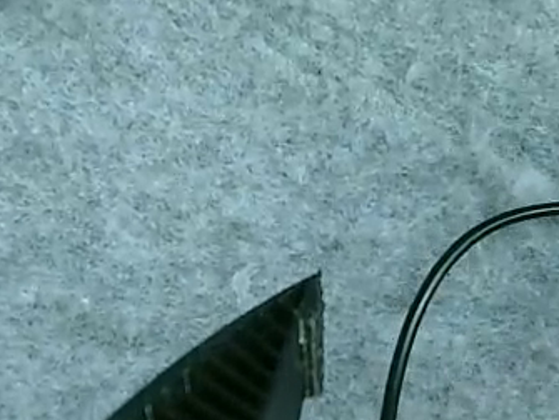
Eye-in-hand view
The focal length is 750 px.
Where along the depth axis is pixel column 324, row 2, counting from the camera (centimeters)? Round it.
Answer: 17
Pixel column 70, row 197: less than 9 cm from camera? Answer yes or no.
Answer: No
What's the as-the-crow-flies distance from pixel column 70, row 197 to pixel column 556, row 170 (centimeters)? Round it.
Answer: 12
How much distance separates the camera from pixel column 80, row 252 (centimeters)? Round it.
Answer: 20
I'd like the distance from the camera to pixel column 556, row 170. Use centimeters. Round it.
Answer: 19
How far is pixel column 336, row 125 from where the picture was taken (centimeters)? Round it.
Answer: 18
